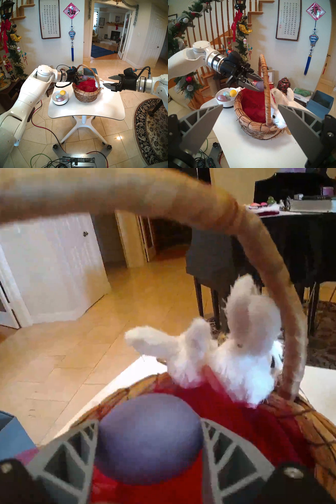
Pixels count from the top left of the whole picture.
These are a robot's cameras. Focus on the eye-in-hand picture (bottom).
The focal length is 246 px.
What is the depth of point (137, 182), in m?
0.06
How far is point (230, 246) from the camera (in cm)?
108.6
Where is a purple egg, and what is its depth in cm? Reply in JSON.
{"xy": [151, 442], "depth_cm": 10.0}
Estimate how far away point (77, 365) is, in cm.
210.8
